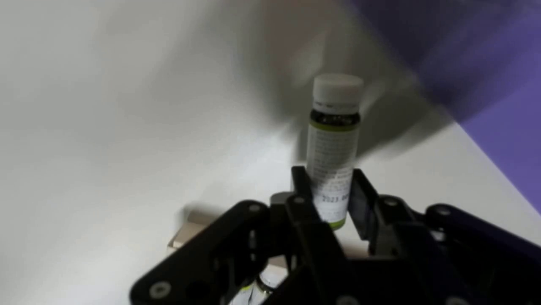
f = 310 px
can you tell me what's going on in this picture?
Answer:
a black gripper is around a small labelled bottle above a pale surface, with a purple area off in one corner.
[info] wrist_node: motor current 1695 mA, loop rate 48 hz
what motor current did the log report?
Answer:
1695 mA
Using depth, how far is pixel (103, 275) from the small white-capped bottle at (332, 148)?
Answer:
22.4 cm.
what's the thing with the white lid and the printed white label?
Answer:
it's a small bottle.
